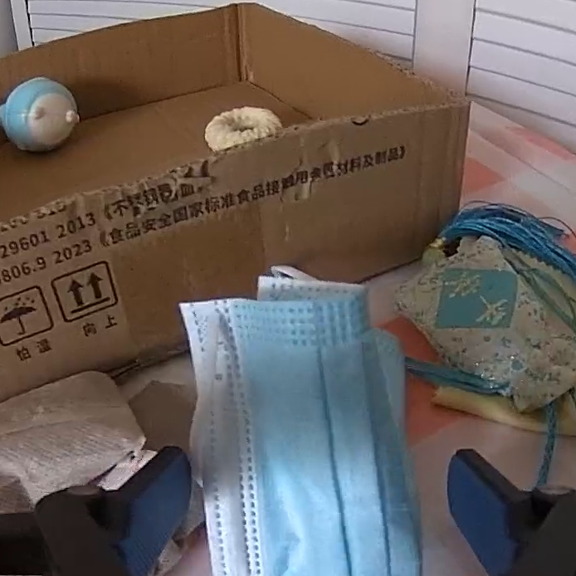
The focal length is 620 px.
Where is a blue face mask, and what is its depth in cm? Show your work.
Position in the image: (311, 421)
Endpoints: (192, 445), (405, 426)
Size in pixels = √((405 − 192)² + (445 − 426)²) = 214 px
Real size ≈ 5.0 cm
Depth = focal length × real size ÷ size in pixels = 620 × 5.0 ÷ 214 = 14.5 cm
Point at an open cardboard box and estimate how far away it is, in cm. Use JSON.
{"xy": [162, 238], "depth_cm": 20.5}
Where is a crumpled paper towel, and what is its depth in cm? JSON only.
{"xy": [46, 446], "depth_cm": 16.9}
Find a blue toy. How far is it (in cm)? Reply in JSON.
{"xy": [37, 118], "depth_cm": 32.8}
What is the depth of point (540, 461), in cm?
20.1
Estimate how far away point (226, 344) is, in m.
0.145
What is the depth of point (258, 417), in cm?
14.0
